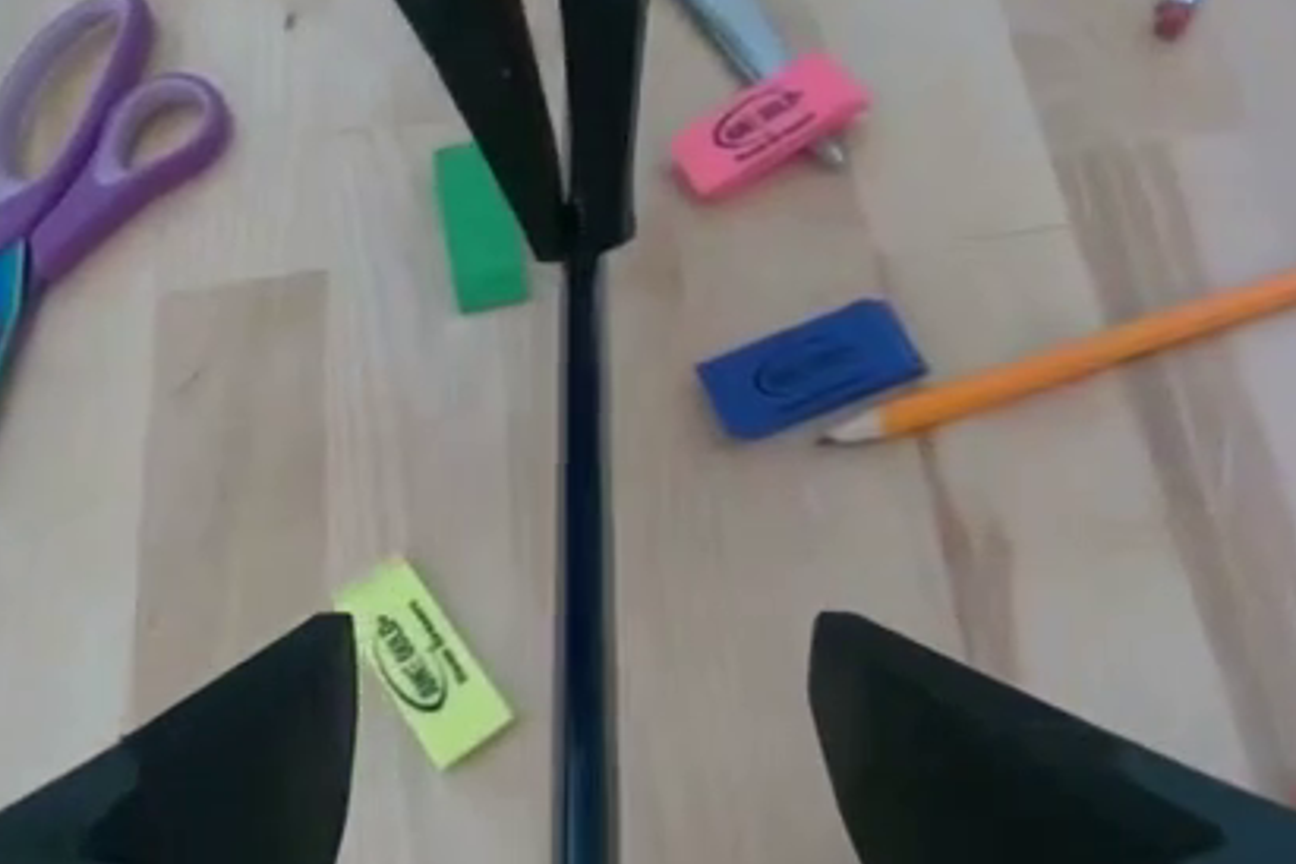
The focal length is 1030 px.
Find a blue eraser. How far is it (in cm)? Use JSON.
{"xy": [811, 367], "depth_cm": 23.5}
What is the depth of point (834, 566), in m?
0.223
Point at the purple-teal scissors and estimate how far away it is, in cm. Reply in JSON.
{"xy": [20, 269], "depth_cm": 28.1}
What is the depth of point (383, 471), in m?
0.250
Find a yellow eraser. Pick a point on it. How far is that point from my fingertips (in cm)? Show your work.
Where the fingertips would meet: at (591, 665), depth ≈ 11.0 cm
Yellow eraser: at (420, 660), depth ≈ 22.4 cm
Forward = object depth - fingertip depth = 22.4 - 11.0 = 11.4 cm
Right of the fingertips ≈ -2.7 cm
Down from the fingertips ≈ 1.9 cm
Distance = √(forward² + right² + down²) = √(11.4² + (-2.7)² + 1.9²) = 11.9 cm
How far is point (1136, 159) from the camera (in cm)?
24.8
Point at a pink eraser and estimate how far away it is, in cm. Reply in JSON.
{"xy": [764, 127], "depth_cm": 25.8}
